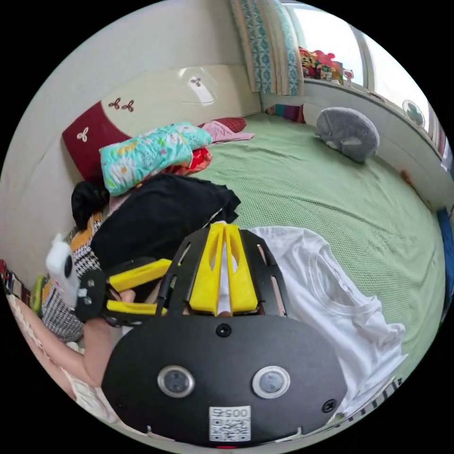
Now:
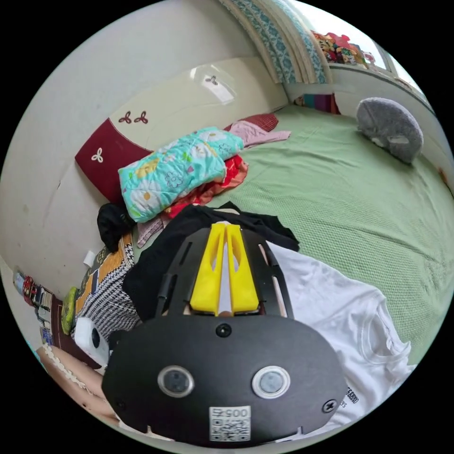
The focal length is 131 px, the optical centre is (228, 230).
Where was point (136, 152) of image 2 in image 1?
[118, 136]
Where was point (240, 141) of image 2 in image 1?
[209, 136]
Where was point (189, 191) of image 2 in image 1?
[159, 171]
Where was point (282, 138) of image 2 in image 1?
[245, 138]
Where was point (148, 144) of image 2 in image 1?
[129, 130]
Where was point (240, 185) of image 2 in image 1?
[202, 170]
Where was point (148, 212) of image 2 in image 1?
[122, 185]
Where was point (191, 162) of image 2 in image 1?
[165, 147]
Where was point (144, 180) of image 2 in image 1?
[123, 157]
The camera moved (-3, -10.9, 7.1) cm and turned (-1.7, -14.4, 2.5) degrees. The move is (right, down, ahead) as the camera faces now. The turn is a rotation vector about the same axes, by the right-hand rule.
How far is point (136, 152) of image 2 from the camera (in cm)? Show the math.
Same point in image 1: (118, 136)
Lens distortion: too large to triangulate
Depth by eye ≈ 52.1 cm
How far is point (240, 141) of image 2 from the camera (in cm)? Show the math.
Same point in image 1: (209, 136)
Lens distortion: too large to triangulate
Depth by eye ≈ 49.7 cm
